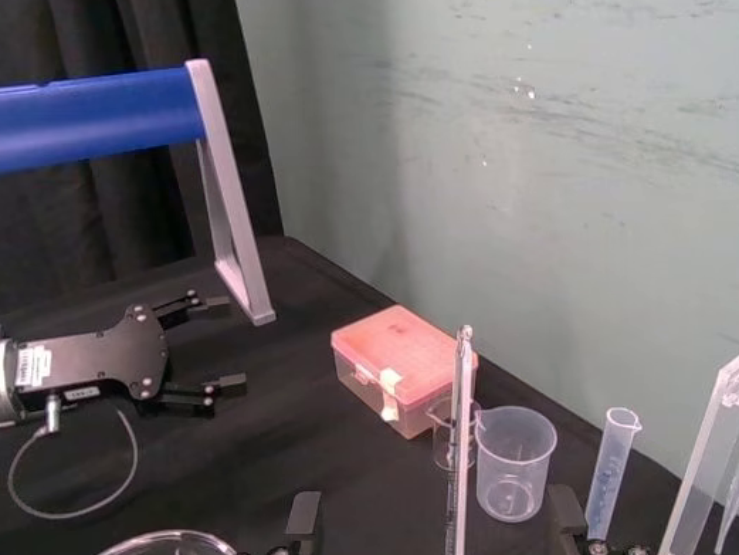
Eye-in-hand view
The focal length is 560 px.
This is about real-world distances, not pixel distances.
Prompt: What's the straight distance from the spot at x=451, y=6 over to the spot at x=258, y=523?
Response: around 730mm

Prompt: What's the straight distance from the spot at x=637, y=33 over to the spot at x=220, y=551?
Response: around 632mm

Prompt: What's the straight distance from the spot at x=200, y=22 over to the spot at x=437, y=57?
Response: around 359mm

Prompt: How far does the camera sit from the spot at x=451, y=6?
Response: around 817mm

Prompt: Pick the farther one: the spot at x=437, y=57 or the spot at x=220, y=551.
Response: the spot at x=437, y=57

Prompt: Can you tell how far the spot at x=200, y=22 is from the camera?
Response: around 869mm

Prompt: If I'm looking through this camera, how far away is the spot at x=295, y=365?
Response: around 585mm

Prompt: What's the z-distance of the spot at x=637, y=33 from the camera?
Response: around 600mm

